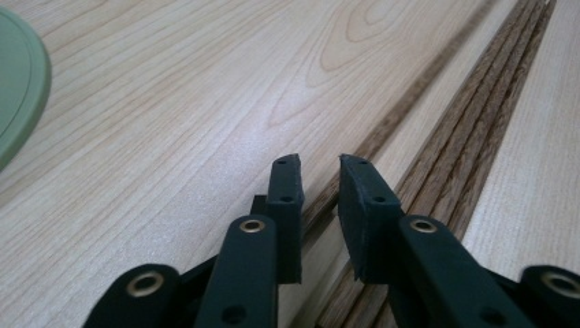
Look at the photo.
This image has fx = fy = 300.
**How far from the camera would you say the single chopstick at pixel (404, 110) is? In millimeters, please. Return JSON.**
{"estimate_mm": 144}

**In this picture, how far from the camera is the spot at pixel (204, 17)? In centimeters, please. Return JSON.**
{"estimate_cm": 16.8}

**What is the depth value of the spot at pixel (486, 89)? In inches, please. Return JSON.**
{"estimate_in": 5.9}

